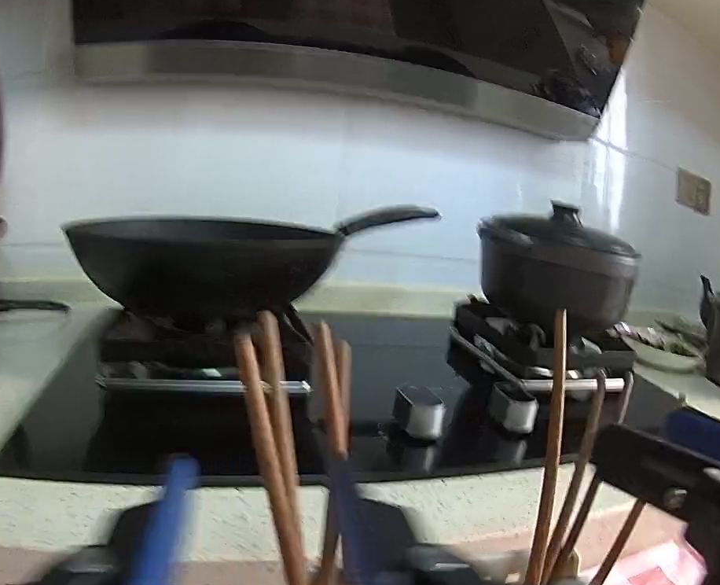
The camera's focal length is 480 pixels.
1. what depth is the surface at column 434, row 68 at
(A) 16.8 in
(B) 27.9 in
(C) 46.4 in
(B)
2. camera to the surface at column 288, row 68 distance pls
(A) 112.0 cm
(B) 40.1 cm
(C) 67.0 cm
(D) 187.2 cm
(C)
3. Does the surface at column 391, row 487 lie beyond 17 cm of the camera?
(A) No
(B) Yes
(B)
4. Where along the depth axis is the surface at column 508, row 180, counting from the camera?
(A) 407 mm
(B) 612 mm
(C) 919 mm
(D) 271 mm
(C)
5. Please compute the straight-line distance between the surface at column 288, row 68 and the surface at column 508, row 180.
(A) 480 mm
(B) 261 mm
(A)
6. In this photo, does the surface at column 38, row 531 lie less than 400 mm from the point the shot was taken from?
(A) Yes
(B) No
(A)
